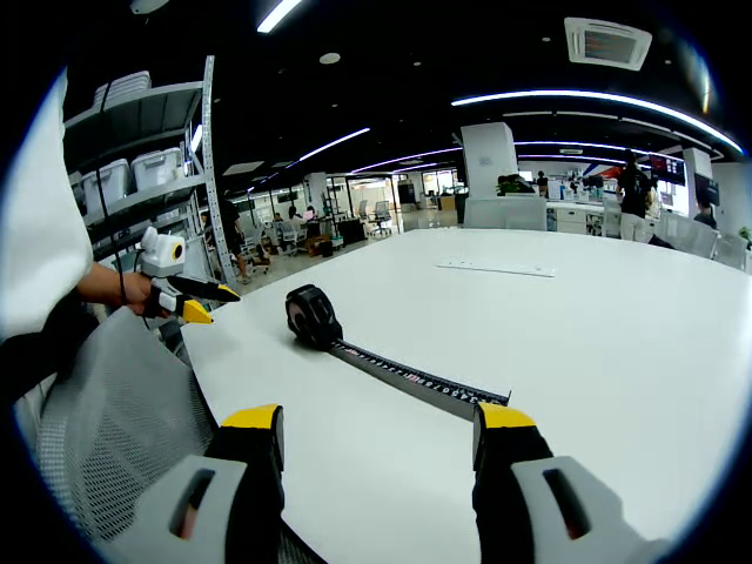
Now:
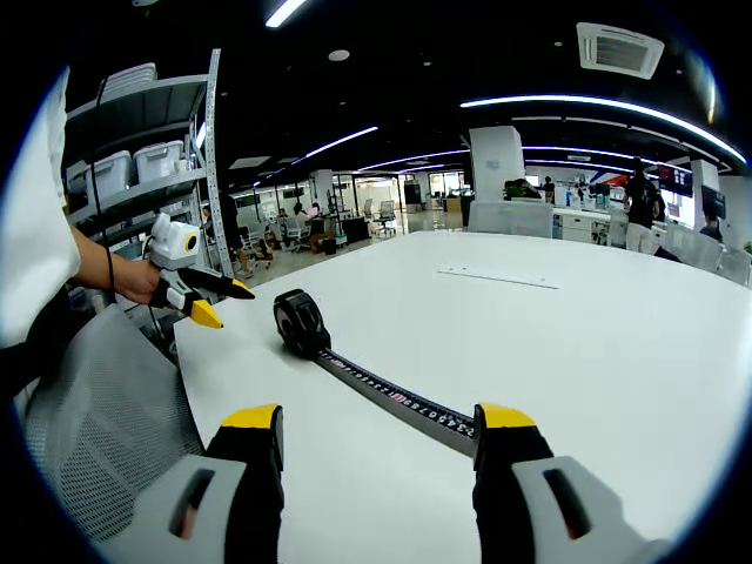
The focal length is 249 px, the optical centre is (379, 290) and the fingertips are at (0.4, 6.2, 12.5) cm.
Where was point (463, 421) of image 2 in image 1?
[474, 394]
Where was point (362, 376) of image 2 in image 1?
[376, 361]
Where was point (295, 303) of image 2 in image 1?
[308, 297]
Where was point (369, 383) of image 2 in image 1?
[384, 367]
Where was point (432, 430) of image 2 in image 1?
[446, 404]
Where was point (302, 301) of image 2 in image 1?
[314, 295]
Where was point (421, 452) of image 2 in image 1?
[429, 440]
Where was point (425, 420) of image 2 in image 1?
[439, 395]
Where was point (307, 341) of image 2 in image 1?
[320, 333]
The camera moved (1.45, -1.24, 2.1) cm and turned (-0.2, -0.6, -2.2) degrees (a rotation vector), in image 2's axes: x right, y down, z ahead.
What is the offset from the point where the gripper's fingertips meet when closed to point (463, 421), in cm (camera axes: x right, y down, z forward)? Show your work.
Match in image 1: (474, 394)
Lens distortion: too large to triangulate
Depth by eye ≈ 17.8 cm
Right of the camera ≈ 6.9 cm
Down from the camera ≈ 10.8 cm
From the fingertips = (right, down, depth) - fingertips = (6.9, 10.8, 17.8) - (0.4, 6.2, 12.5) = (6.5, 4.6, 5.3) cm
Between the fingers? no
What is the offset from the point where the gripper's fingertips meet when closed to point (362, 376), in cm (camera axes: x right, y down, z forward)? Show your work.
Match in image 1: (376, 361)
Lens distortion: too large to triangulate
Depth by eye ≈ 26.2 cm
Right of the camera ≈ -1.9 cm
Down from the camera ≈ 9.5 cm
From the fingertips = (right, down, depth) - fingertips = (-1.9, 9.5, 26.2) - (0.4, 6.2, 12.5) = (-2.3, 3.3, 13.7) cm
Between the fingers? no
